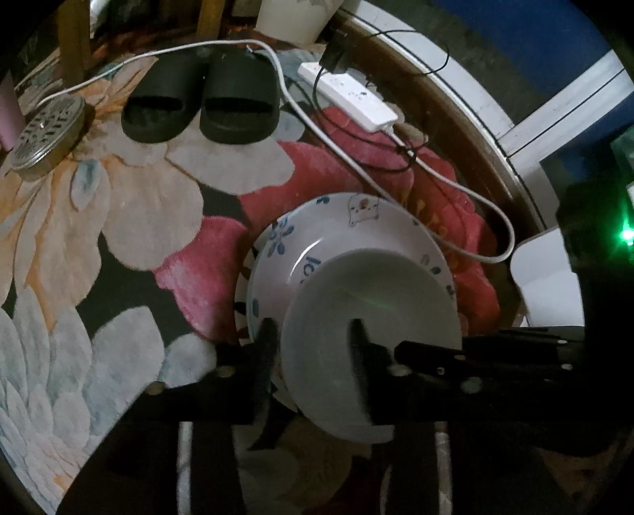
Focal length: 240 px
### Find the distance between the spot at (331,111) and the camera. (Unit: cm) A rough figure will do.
Close to 33 centimetres.

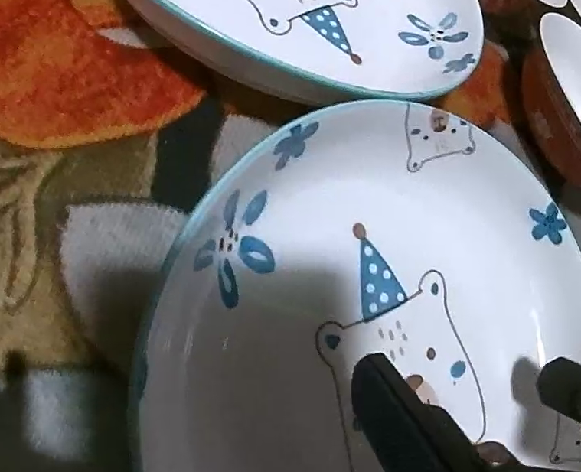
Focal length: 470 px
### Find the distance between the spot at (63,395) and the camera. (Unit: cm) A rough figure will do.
Close to 12 centimetres.

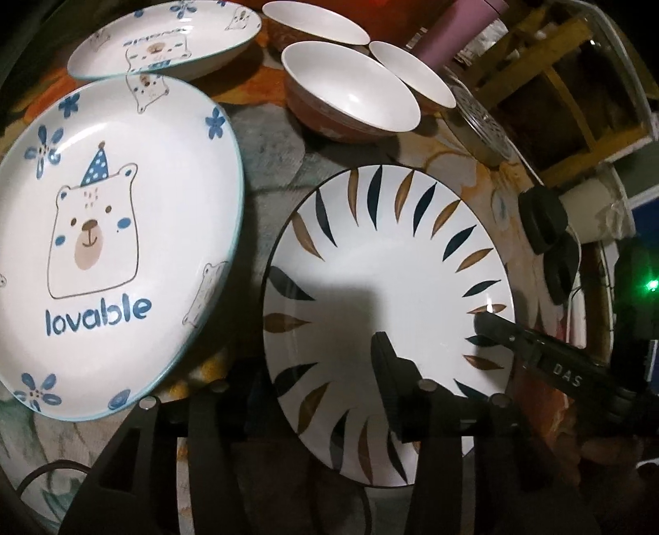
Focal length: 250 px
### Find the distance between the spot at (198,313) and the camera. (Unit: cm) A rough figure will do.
Close to 8 centimetres.

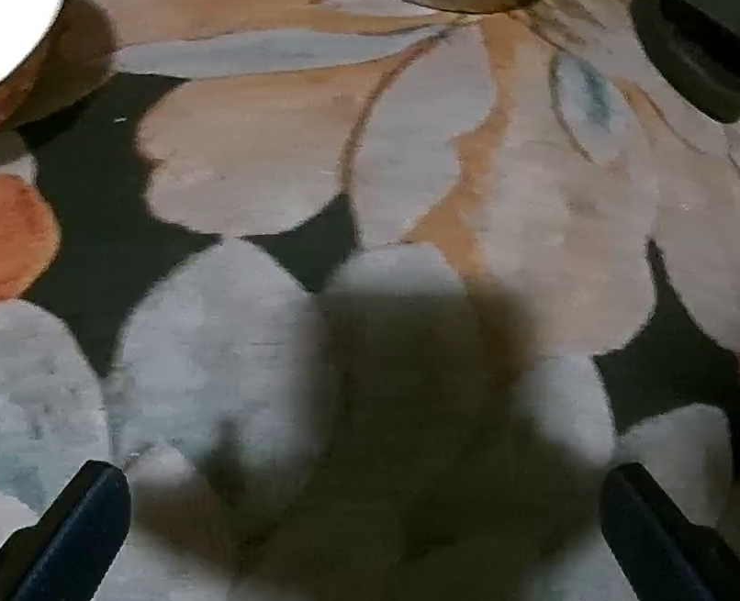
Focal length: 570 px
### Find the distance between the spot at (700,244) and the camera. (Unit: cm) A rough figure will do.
Close to 26 centimetres.

